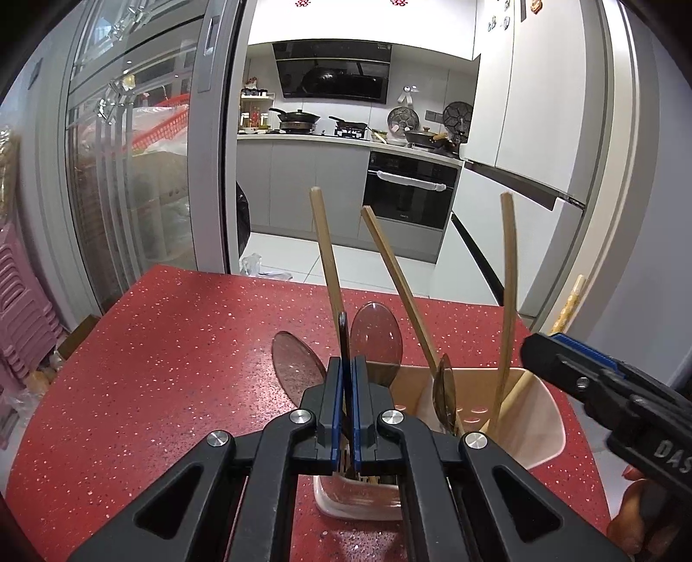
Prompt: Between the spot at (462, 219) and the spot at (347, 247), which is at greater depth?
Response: the spot at (347, 247)

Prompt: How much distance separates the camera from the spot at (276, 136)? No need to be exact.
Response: 1.6 meters

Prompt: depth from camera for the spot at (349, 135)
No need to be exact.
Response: 1.7 meters

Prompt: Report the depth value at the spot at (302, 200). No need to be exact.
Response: 1.8 meters

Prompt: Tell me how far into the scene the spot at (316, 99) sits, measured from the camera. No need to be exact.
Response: 1.8 meters

